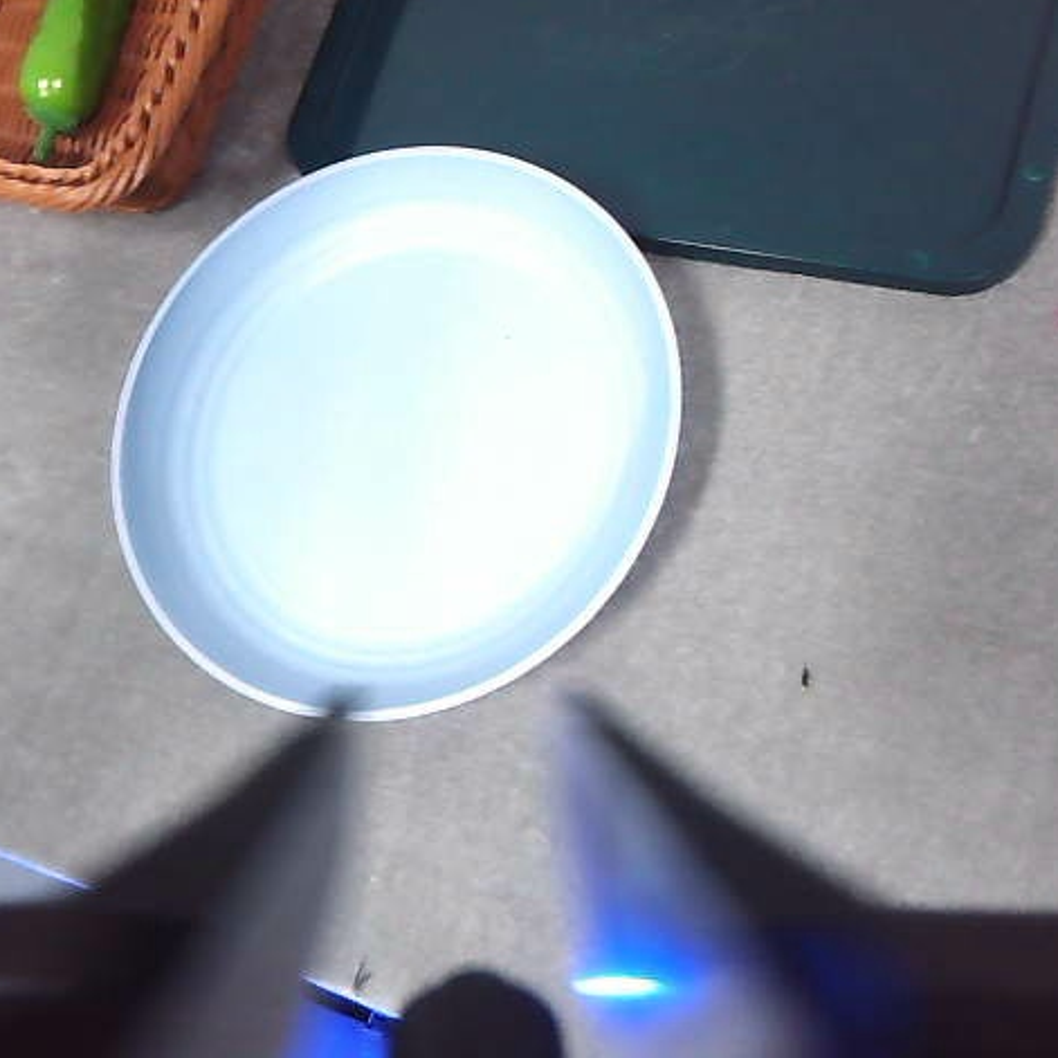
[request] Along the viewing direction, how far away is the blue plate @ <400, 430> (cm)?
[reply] 36
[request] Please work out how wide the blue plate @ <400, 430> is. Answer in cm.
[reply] 20
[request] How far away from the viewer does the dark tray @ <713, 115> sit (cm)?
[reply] 35
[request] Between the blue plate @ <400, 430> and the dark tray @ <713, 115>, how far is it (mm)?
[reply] 154
